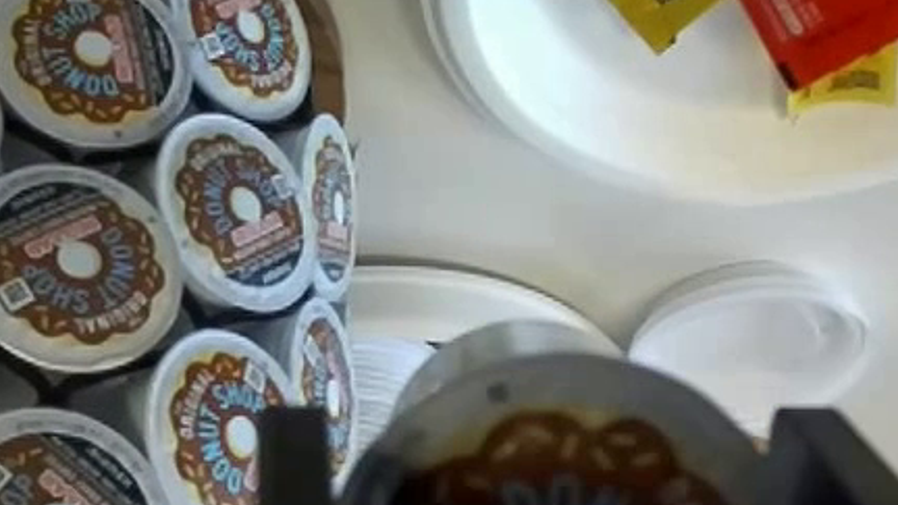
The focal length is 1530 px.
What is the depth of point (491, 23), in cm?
44.4
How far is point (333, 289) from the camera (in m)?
0.392
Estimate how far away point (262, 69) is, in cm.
39.4
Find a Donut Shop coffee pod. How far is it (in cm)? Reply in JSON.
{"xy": [229, 202], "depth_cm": 35.5}
